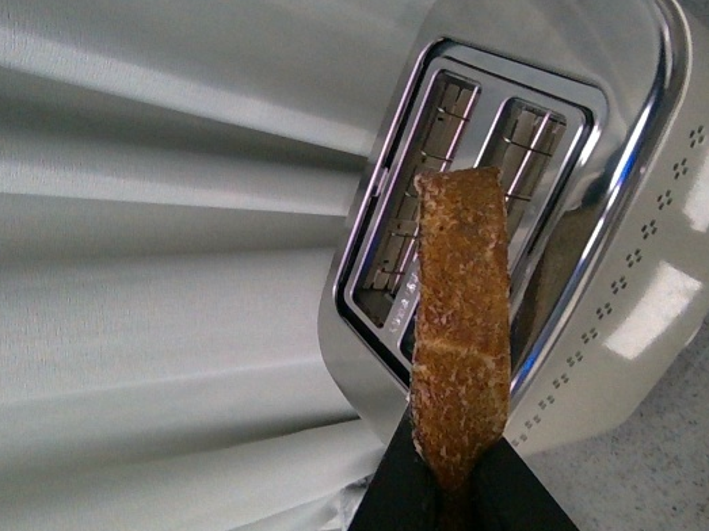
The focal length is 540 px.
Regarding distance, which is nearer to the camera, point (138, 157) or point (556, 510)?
point (556, 510)

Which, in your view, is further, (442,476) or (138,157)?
(138,157)

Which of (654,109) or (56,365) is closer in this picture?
(654,109)

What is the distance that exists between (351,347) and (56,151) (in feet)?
0.627

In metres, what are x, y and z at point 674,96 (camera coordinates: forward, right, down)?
(0.190, 0.115, -0.061)

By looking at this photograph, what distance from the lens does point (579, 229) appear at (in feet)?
0.682

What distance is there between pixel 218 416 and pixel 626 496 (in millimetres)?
327

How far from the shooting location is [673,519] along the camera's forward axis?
0.335 metres

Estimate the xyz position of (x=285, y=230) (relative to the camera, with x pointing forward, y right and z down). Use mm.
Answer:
(399, -50, -25)

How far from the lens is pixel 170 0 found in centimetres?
30.6

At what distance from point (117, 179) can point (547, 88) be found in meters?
0.228

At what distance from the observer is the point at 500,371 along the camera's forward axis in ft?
0.264

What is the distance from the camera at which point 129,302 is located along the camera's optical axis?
1.081 ft

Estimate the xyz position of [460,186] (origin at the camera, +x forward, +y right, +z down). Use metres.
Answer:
(0.092, 0.018, -0.013)

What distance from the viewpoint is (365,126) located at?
0.381 metres

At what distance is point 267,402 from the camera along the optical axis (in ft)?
1.597

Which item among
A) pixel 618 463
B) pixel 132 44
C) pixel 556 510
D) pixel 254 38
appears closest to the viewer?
pixel 556 510

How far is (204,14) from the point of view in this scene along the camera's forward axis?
0.319 metres

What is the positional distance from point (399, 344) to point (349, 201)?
0.481 feet

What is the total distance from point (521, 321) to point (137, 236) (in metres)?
0.244

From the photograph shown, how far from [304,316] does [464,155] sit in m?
0.190

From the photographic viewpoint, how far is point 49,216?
1.040ft

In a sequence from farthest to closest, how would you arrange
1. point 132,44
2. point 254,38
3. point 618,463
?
point 618,463 > point 254,38 > point 132,44
